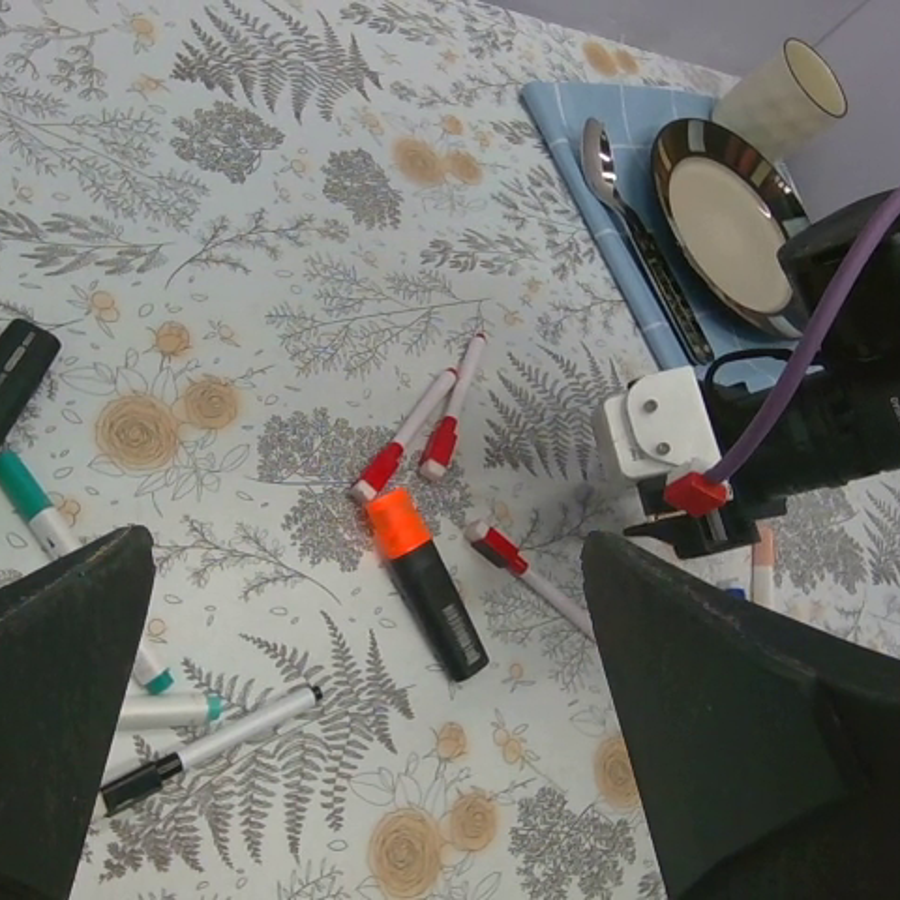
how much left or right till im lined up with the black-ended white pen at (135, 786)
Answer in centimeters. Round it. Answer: Left by 9 cm.
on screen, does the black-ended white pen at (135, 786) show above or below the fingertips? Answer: Below.
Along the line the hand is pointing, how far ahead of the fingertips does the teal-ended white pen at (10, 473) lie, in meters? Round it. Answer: 0.11 m.
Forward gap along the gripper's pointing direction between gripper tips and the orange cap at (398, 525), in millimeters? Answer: 137 mm.
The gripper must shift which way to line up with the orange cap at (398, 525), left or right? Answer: Right.
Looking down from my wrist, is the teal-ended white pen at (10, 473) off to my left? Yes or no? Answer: Yes.
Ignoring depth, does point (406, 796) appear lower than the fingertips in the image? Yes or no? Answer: Yes.
